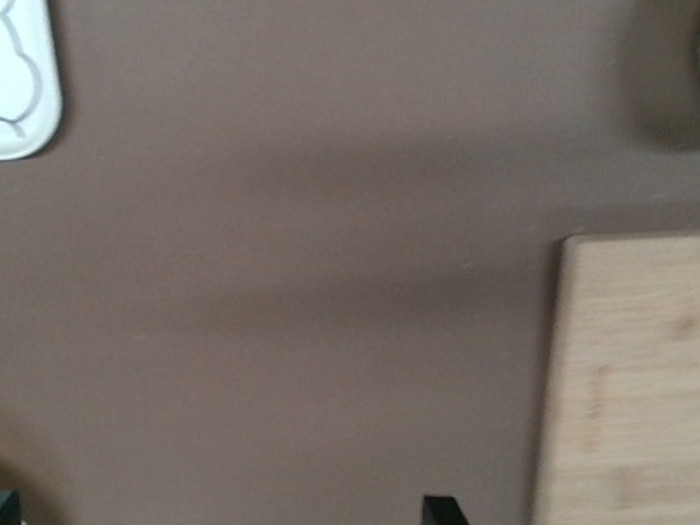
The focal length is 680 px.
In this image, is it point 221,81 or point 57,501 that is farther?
point 57,501

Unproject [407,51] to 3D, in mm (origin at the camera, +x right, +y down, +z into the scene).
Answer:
(33, -125, 408)

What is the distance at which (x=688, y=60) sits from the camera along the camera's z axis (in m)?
0.434

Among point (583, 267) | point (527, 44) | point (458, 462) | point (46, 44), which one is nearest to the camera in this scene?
point (46, 44)

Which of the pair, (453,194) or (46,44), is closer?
(46,44)

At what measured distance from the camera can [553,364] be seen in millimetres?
481

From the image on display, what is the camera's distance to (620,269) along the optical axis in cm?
45.5

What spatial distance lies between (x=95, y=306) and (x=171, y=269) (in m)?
0.056

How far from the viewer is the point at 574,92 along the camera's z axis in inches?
16.93

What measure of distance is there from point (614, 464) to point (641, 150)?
0.221 m

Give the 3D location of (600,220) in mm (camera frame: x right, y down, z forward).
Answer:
(161, -27, 459)

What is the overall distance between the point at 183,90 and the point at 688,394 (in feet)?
1.293

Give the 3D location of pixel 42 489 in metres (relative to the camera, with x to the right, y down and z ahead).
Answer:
(-0.218, 0.161, 0.458)

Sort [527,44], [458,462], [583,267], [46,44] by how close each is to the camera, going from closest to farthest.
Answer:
[46,44] → [527,44] → [583,267] → [458,462]

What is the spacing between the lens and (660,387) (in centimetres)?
48.7

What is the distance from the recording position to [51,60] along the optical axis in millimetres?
373

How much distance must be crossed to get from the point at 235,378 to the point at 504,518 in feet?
0.762

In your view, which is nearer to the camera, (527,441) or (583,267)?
(583,267)

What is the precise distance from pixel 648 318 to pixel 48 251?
0.391m

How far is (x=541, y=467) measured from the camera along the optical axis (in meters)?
0.507

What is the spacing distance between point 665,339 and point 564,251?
9.3cm

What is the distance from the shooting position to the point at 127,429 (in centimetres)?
45.4

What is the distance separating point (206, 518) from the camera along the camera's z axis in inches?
19.08
